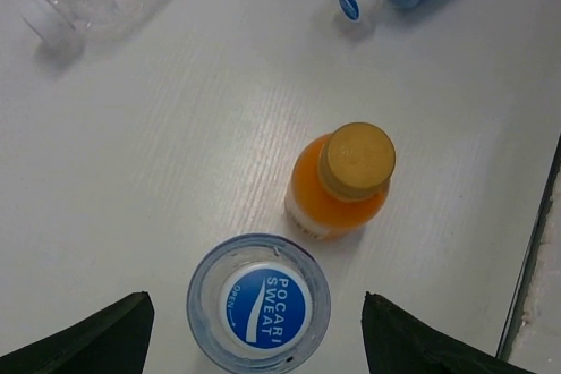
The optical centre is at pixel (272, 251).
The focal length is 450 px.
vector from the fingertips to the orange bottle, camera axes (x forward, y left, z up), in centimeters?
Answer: 8.6, -4.4, 6.0
